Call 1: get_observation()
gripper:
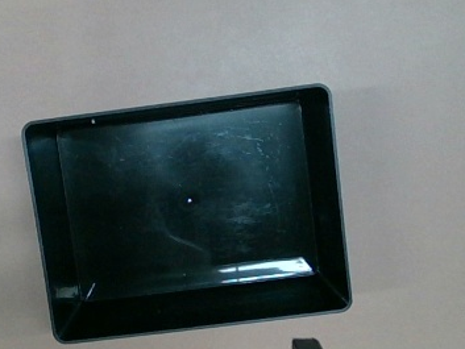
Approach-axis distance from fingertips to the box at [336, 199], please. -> 15.2 inches
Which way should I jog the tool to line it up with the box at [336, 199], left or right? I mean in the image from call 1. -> right
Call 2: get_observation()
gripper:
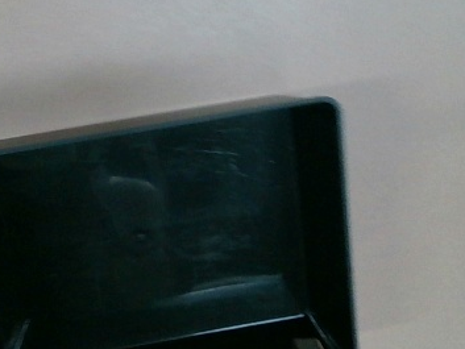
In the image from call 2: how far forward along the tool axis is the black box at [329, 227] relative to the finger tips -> 9.8 inches
